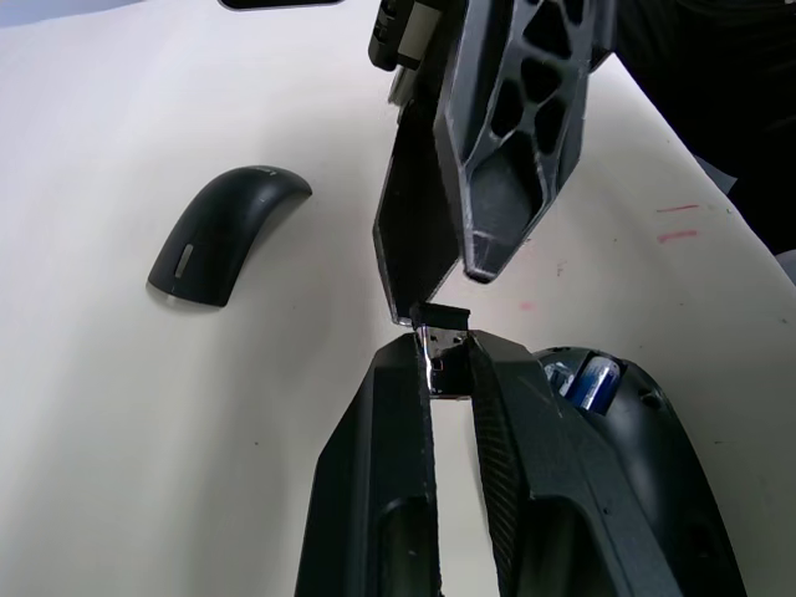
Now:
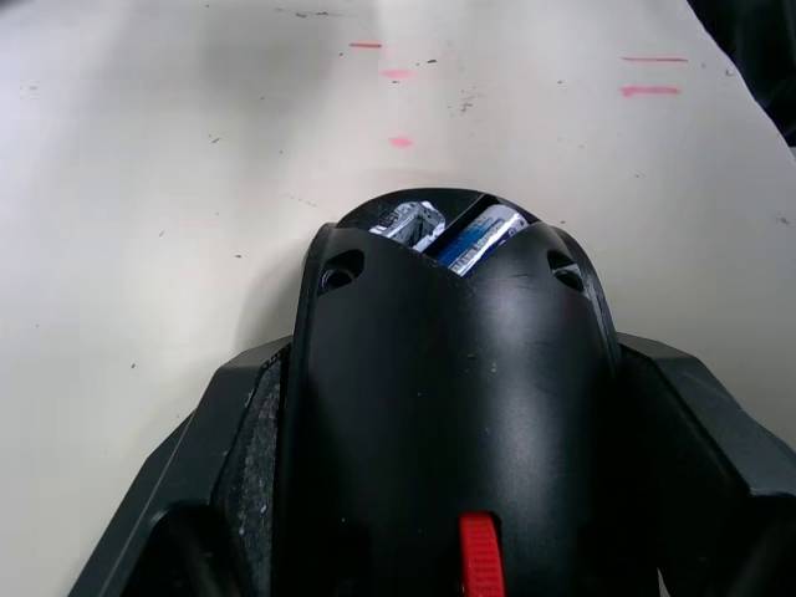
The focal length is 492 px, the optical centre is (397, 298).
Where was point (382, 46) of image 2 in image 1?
hidden
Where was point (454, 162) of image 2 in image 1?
[562, 314]
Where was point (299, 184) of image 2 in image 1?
hidden
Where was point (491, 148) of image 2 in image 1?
[583, 300]
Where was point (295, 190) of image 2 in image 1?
hidden
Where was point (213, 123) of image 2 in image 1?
hidden
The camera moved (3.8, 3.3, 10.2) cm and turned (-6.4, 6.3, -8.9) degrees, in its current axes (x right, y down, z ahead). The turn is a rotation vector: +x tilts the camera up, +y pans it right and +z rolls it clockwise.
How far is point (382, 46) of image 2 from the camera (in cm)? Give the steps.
Same point in image 1: hidden, so can't triangulate
Estimated depth ≈ 18.7 cm
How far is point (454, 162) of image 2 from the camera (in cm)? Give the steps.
Same point in image 1: (562, 314)
Lens distortion: small
Corrected for the turn = (562, 314) rotated by (6.4, -6.3, 8.9) degrees = (504, 280)
Shift in y = 280 − 162 = 118 px
Pixels from centre = 280 − 298 = -18 px
Depth = (focal length × move down − pixels from centre × move ahead) / shift = (492 × 3.3 − (-18) × 10.2) / 118 = (1623.6 − (-183.6)) / 118 = 1807.2 / 118 = 15.3 cm
